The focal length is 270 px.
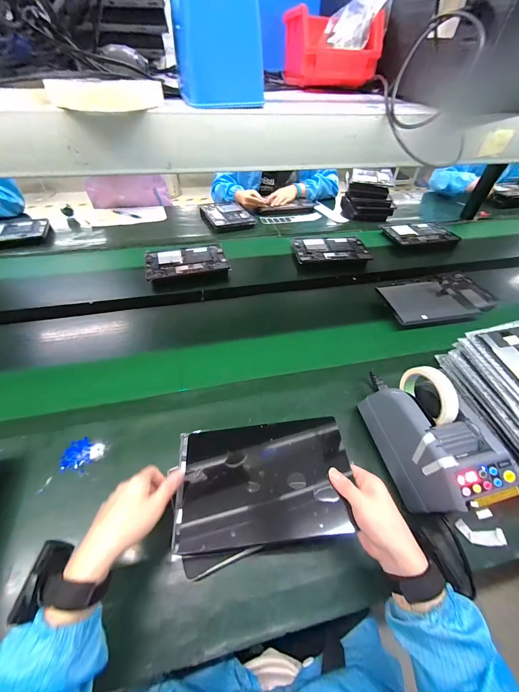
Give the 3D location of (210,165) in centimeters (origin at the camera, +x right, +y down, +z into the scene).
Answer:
(-4.9, -18.3, 27.2)

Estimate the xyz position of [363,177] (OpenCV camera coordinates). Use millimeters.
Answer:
(466, -757, 1204)

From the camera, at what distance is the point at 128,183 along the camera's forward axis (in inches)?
46.30

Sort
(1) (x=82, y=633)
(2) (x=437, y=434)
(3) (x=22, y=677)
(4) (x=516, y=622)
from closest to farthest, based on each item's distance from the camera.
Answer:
(3) (x=22, y=677) → (1) (x=82, y=633) → (2) (x=437, y=434) → (4) (x=516, y=622)

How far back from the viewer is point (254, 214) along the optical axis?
45.99 inches

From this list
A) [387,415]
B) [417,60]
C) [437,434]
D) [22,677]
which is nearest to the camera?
[22,677]

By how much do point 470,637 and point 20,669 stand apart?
42.9 cm

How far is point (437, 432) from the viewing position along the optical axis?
1.339 ft

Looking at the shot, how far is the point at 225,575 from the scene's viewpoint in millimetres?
394

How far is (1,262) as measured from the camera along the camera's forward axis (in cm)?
86.5

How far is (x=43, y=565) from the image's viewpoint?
1.005 ft

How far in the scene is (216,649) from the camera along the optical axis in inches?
13.52

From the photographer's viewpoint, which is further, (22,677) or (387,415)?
(387,415)

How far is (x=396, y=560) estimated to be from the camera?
0.315 meters

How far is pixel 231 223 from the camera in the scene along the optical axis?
1.059 meters

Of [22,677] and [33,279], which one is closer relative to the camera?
[22,677]

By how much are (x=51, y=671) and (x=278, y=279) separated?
36.42 inches

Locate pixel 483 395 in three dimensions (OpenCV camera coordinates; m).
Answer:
(0.442, 0.099, 0.529)

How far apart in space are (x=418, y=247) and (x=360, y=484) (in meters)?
0.992

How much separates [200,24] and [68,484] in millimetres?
623

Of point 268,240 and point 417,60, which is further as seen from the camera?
point 268,240

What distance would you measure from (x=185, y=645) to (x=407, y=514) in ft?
1.213

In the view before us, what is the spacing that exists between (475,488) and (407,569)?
5.67 inches
